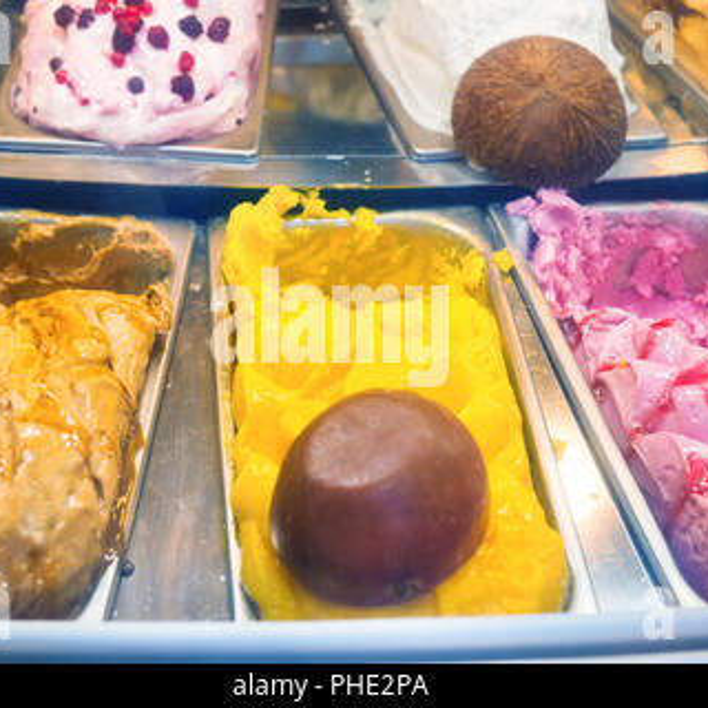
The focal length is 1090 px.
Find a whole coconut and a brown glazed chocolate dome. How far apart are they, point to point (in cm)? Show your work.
Whole coconut: pixel (540, 113), depth ~ 65.9 cm
Brown glazed chocolate dome: pixel (379, 501), depth ~ 47.8 cm
Offset in the image plane ~ 23.4 cm
Depth offset = 65.9 - 47.8 = 18.1 cm
Distance = sqrt(offset in the image plane**2 + depth offset**2) = sqrt(23.4**2 + 18.1**2) = 29.6 cm
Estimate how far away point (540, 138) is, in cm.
66.4
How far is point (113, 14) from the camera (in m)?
0.74
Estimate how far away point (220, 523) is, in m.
0.55
